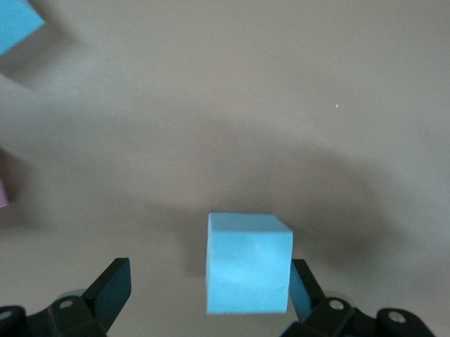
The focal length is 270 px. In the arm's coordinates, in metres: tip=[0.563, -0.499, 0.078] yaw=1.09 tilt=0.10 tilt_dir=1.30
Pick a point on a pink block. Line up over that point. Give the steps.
Pink block: pixel (3, 198)
Where the gripper would land: (208, 259)
Gap right in the image ≈ -0.172 m
Gap up in the image ≈ 0.038 m
Image right, in the arm's axes = (cos(yaw), sin(yaw)) = (cos(1.09), sin(1.09)) = (0.462, 0.887)
Image up, in the arm's axes = (-sin(yaw), cos(yaw)) = (-0.887, 0.462)
Move = gap right × image right + gap up × image up = -0.172 × (0.462, 0.887) + 0.038 × (-0.887, 0.462) = (-0.113, -0.135) m
Goal = tip + move = (0.563, -0.499) + (-0.113, -0.135) = (0.450, -0.634) m
Distance to move = √((-0.113)² + (-0.135)²) = 0.176 m
Already lined up (within 0.02 m)? 0.176 ≥ 0.02, so no
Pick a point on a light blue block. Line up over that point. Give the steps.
Light blue block: pixel (249, 255)
Where the gripper would land: (208, 259)
Gap right in the image ≈ 0.028 m
Gap up in the image ≈ 0.002 m
Image right, in the arm's axes = (cos(yaw), sin(yaw)) = (cos(1.09), sin(1.09)) = (0.462, 0.887)
Image up, in the arm's axes = (-sin(yaw), cos(yaw)) = (-0.887, 0.462)
Move = gap right × image right + gap up × image up = 0.028 × (0.462, 0.887) + 0.002 × (-0.887, 0.462) = (0.011, 0.026) m
Goal = tip + move = (0.563, -0.499) + (0.011, 0.026) = (0.574, -0.473) m
Distance to move = √(0.011² + 0.026²) = 0.028 m
Already lined up (within 0.02 m)? 0.028 ≥ 0.02, so no
